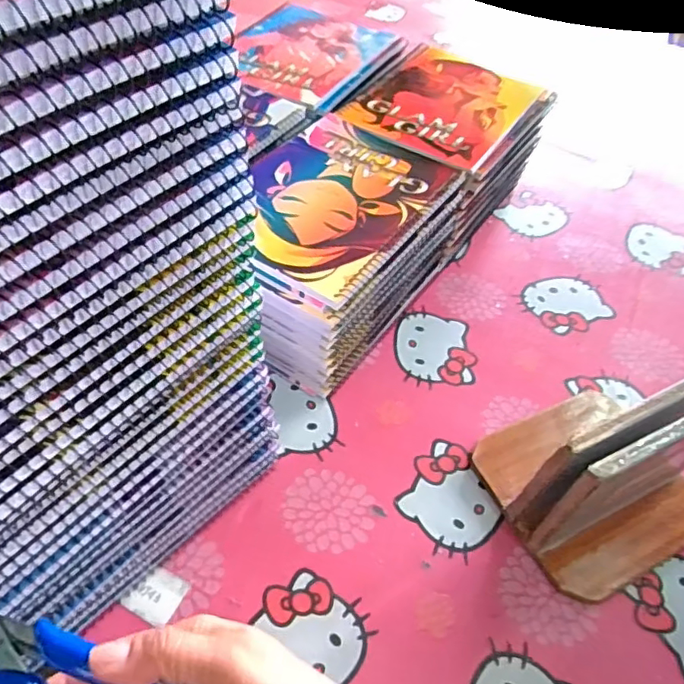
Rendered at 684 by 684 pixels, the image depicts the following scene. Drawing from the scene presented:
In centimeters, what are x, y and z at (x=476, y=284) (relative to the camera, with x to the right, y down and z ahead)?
(13.5, -5.8, 58.2)

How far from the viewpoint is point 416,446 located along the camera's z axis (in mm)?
461

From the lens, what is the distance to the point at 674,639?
1.253 ft

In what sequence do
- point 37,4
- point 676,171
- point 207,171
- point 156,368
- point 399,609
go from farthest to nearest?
point 676,171
point 399,609
point 156,368
point 207,171
point 37,4

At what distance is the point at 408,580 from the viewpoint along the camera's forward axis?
1.288 feet

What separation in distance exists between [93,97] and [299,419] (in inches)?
12.97

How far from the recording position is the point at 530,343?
53.9cm

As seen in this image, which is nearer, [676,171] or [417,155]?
[417,155]

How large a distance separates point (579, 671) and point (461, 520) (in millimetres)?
115

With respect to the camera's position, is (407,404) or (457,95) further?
(457,95)

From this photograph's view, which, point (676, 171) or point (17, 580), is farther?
point (676, 171)

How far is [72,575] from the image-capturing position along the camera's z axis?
309mm

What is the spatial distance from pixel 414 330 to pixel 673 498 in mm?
246

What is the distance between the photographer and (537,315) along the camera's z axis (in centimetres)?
56.3

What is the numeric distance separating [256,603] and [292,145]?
372 mm

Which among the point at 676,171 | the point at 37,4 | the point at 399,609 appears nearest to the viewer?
the point at 37,4

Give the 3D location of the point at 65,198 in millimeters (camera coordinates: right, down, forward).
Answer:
(-87, -45, 183)

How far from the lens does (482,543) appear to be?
0.413 metres

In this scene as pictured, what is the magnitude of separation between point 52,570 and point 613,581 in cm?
35.4

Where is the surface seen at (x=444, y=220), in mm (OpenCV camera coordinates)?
(90, -107, 504)

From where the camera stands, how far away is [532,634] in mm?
378

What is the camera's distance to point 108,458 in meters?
0.281

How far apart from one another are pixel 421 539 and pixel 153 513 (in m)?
0.188
